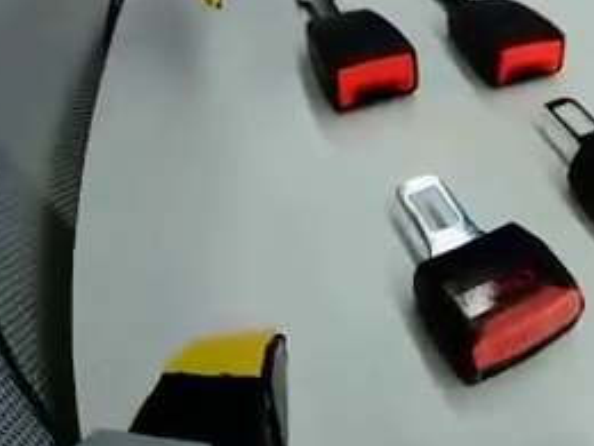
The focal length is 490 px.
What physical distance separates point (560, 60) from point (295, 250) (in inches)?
7.91

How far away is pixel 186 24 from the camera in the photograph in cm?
36.9

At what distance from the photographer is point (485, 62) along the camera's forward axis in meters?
0.260

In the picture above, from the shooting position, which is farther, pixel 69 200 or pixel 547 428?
pixel 69 200

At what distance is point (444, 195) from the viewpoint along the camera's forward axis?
21.7 centimetres

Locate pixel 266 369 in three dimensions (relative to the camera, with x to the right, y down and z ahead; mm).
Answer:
(-8, 29, 96)

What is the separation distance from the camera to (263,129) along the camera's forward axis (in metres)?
0.276

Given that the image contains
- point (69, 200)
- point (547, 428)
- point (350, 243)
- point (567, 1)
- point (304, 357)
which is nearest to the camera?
point (547, 428)

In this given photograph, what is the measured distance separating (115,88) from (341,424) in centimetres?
26.8

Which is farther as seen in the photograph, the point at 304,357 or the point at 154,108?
the point at 154,108

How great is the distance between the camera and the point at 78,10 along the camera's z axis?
1.199 ft

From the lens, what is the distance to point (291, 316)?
20.0 cm

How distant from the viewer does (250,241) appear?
227 mm

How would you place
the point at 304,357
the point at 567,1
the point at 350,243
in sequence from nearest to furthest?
1. the point at 304,357
2. the point at 350,243
3. the point at 567,1

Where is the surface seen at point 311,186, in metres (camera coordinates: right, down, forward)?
(0.007, -0.018, 0.243)

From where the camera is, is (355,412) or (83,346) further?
(83,346)

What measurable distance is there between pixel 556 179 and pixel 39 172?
0.298 meters

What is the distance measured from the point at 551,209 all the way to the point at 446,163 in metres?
0.059

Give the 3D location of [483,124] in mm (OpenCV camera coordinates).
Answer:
(104, -55, 254)

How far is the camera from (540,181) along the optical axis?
0.731 feet

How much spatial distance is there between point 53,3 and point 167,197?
22.2 cm

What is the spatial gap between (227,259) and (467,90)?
0.175m

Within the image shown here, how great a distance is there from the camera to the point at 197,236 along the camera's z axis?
0.232 metres
